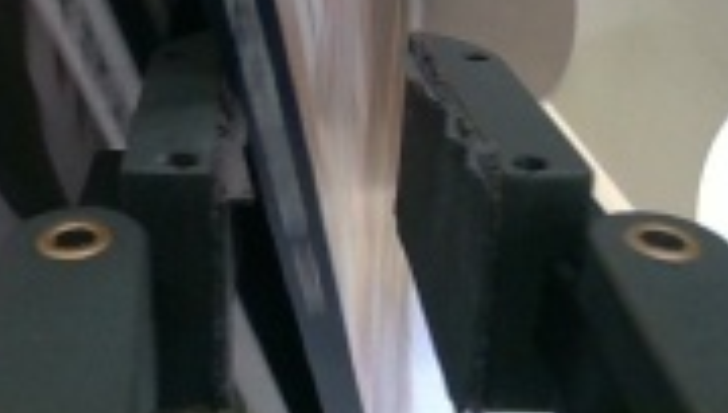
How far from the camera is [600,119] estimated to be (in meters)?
0.36

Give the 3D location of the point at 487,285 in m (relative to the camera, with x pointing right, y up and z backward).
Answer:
(0.011, -0.007, -0.083)

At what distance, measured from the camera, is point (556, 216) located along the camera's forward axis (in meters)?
0.08

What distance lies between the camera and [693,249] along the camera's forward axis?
0.08m

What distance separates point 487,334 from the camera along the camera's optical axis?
0.09 metres

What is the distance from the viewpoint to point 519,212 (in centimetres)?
8.1

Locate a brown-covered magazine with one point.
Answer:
(309, 2)

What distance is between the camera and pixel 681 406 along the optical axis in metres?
0.06

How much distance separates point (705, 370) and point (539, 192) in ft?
0.07

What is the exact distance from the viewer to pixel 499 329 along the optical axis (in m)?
0.09

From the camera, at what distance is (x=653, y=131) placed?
1.081 feet

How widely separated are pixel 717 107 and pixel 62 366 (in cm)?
27.7

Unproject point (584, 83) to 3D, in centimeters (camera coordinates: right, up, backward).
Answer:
(8.7, 5.0, -36.0)
